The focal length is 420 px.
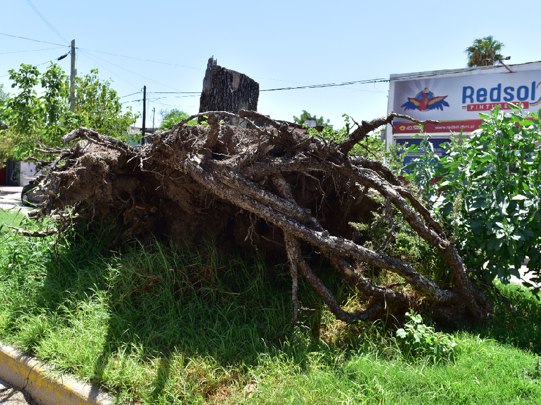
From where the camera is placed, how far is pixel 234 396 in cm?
283

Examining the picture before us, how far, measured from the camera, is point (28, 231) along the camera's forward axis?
16.2 ft

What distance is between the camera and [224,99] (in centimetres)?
584

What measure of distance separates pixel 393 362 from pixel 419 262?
59.7 inches

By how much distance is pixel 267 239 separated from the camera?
394 cm

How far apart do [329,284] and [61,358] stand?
2.48 m

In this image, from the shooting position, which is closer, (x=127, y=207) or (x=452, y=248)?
(x=452, y=248)

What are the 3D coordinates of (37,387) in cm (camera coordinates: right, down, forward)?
(-184, 146, 338)

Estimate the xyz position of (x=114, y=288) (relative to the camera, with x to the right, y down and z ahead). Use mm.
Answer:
(-1511, 836, 4122)

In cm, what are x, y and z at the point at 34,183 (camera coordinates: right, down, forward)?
(-276, -22, 494)

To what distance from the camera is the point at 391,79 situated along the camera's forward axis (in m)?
18.0

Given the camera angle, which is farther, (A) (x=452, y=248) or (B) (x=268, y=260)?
(B) (x=268, y=260)

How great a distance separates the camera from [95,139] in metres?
4.46

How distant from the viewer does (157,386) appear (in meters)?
2.93

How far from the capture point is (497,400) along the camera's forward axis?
2.74 metres

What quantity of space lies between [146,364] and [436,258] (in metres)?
2.97

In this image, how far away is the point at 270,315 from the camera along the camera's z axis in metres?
3.77

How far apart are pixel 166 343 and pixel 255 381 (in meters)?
0.86

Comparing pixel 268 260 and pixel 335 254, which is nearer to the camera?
pixel 335 254

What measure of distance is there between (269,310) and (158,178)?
6.13ft

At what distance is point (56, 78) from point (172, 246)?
22.0 feet
